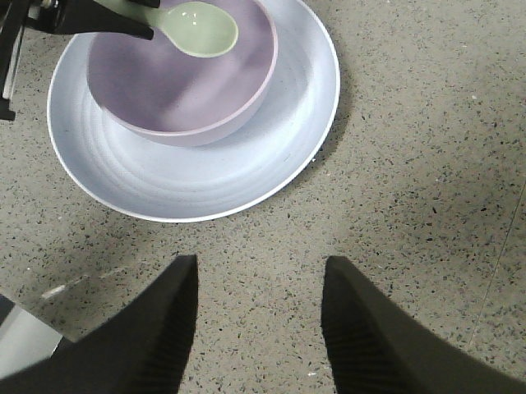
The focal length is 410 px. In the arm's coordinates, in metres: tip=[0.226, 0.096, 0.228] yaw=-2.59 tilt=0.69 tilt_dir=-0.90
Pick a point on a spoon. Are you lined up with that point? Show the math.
Spoon: at (200, 28)
Spot straight below the gripper: (280, 302)
Offset right in the picture ≈ -0.051 m
Offset up in the picture ≈ 0.171 m
Picture right, in the arm's axes = (cos(yaw), sin(yaw)) = (cos(-2.59), sin(-2.59)) = (-0.852, -0.524)
Picture up, in the arm's axes = (-sin(yaw), cos(yaw)) = (0.524, -0.852)
Move = offset right · picture right + offset up · picture up = -0.051 · (-0.852, -0.524) + 0.171 · (0.524, -0.852) = (0.133, -0.119) m
New position = tip + move = (0.226, 0.096) + (0.133, -0.119) = (0.359, -0.023) m
Length of the move = √(0.133² + (-0.119)²) = 0.178 m
Lined up (within 0.02 m)? 0.178 ≥ 0.02, so no
